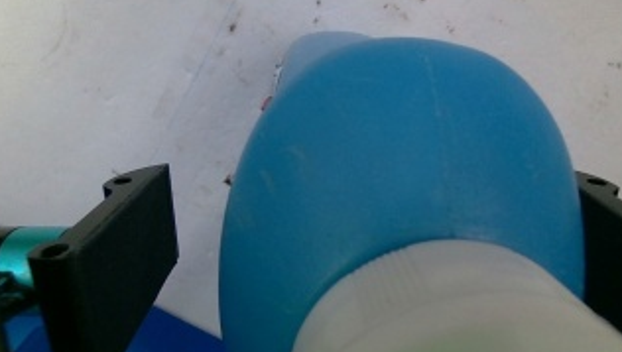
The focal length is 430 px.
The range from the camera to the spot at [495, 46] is 20.9 cm.
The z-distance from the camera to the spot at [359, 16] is 20.2 cm.
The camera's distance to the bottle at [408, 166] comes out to 5.2 cm.
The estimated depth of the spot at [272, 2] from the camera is 19.9 cm.
